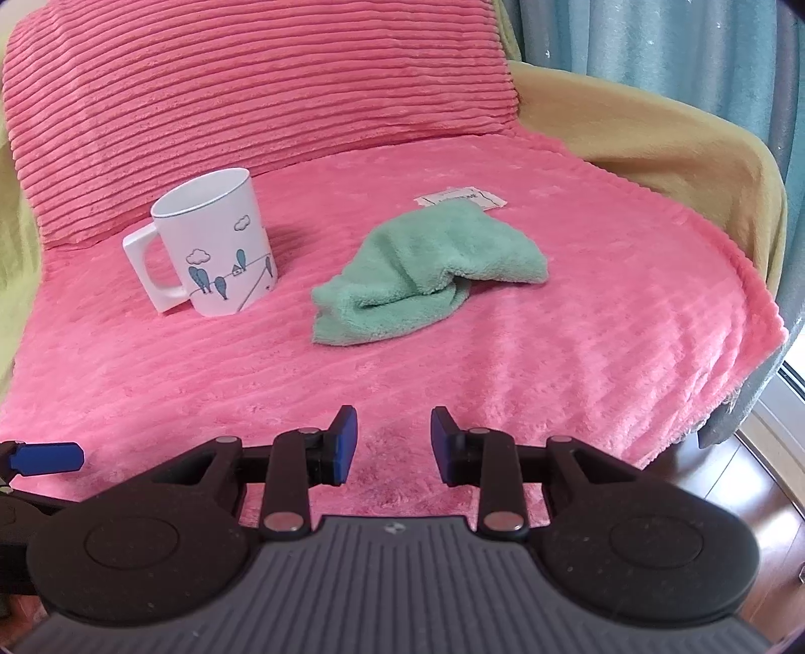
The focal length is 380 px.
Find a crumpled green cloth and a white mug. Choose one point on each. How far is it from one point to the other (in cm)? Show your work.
Crumpled green cloth: pixel (428, 277), depth ≈ 24.8 cm
White mug: pixel (214, 247), depth ≈ 24.0 cm
Gap in the image plane ≈ 15.2 cm
Depth gap = 24.8 - 24.0 = 0.8 cm
Distance = √(gap in the image plane² + depth gap²) = √(15.2² + 0.8²) = 15.2 cm
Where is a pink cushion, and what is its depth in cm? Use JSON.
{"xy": [251, 85], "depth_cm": 41.6}
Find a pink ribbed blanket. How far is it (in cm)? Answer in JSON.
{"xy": [578, 352], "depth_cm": 23.4}
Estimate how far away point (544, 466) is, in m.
0.09
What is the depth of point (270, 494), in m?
0.07
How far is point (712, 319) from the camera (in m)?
0.26
